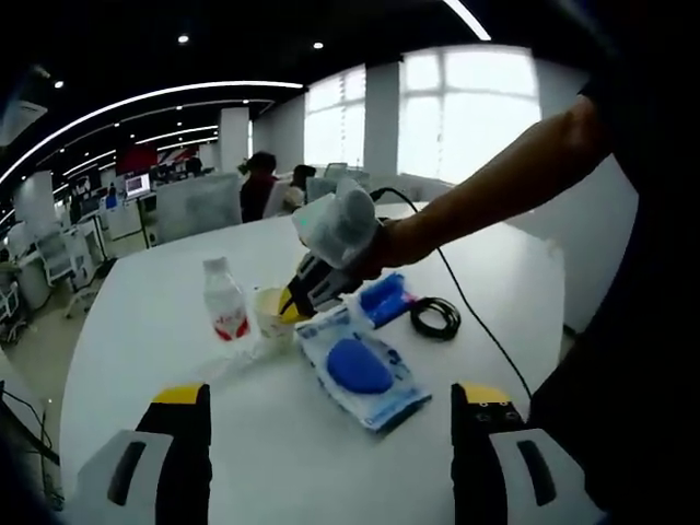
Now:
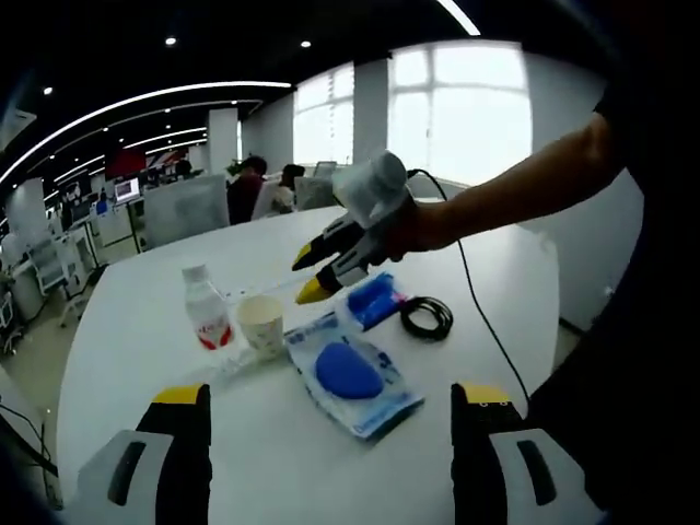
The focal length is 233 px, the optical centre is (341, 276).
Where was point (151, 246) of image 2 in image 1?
[160, 242]
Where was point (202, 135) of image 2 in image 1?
[213, 133]
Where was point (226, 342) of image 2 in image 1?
[242, 334]
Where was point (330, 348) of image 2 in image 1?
[342, 344]
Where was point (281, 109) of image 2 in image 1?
[292, 110]
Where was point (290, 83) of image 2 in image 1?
[301, 84]
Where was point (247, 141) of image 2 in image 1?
[258, 141]
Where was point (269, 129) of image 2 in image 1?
[280, 129]
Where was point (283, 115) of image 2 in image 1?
[295, 116]
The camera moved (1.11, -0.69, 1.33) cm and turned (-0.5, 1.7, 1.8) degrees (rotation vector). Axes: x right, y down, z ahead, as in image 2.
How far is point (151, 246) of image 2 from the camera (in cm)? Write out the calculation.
Match in image 1: (160, 242)
Lens distortion: too large to triangulate
Depth ≈ 84.6 cm
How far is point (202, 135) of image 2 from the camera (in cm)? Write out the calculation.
Match in image 1: (213, 133)
Lens distortion: too large to triangulate
Depth ≈ 449.9 cm
